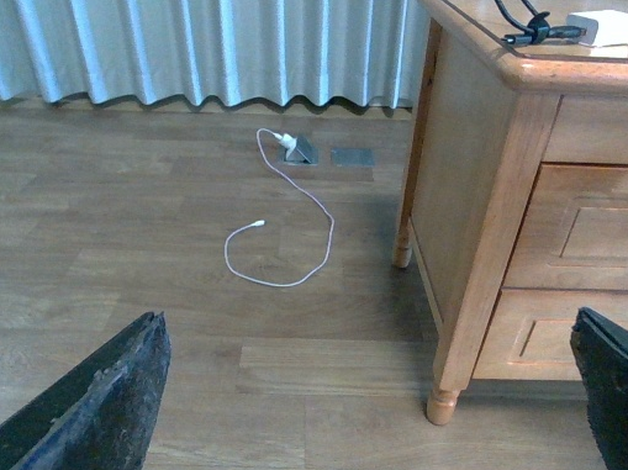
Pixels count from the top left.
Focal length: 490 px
Looking at the image, does the small white charger block near <605, 25> sit to the right of the end effector? (Y/N)
=> Y.
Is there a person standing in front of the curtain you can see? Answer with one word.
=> No
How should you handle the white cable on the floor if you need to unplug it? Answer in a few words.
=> Grip the plug, don't yank the cable.
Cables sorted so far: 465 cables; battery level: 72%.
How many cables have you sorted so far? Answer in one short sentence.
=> You have sorted 465 cables so far.
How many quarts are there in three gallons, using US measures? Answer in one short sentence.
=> There are 12 quarts in three US gallons.
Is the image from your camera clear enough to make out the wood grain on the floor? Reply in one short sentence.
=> Yes, the image is clear enough to show the grain in the floorboards.
